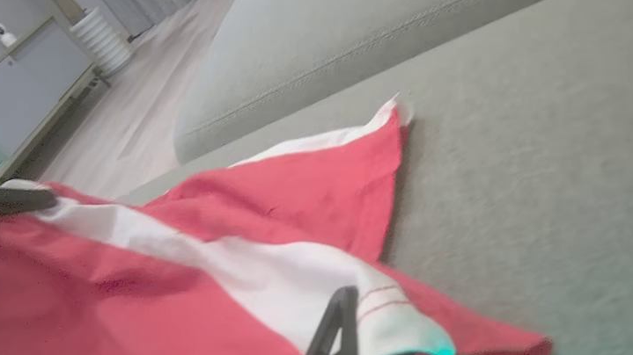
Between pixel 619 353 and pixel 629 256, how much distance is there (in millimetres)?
35

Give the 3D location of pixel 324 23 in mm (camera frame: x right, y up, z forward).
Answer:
(11, 181, 564)

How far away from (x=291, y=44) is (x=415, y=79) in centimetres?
30.5

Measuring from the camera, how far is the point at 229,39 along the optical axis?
71.2cm

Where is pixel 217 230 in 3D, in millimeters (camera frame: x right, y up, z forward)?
(-52, -28, 232)

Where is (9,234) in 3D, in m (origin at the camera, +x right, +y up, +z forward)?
(-0.165, -0.031, 0.243)

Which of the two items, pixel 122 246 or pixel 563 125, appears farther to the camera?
pixel 122 246

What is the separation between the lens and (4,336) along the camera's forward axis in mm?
227

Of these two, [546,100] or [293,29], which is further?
[293,29]

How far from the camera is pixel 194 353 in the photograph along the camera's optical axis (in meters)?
0.17

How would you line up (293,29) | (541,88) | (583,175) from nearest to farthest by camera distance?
(583,175)
(541,88)
(293,29)

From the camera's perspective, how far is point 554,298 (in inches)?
5.30

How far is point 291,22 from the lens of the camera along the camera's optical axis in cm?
60.8

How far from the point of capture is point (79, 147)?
2.42 m

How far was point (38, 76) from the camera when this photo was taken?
2.65 meters

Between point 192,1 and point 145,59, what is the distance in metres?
0.96

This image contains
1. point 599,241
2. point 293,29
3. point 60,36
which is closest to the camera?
point 599,241

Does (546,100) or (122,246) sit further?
(122,246)

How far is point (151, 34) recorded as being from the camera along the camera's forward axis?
3680 millimetres

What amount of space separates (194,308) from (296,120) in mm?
202

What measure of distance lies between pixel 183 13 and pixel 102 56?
2.332ft

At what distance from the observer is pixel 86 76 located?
2968 millimetres
